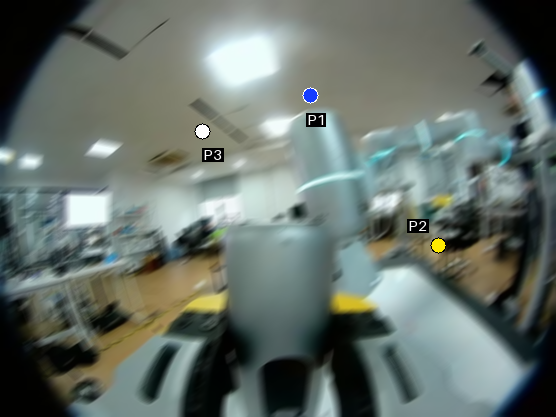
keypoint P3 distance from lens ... 9 feet
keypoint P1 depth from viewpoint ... 8 feet
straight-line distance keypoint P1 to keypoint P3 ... 6 feet
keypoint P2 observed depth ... 8 feet
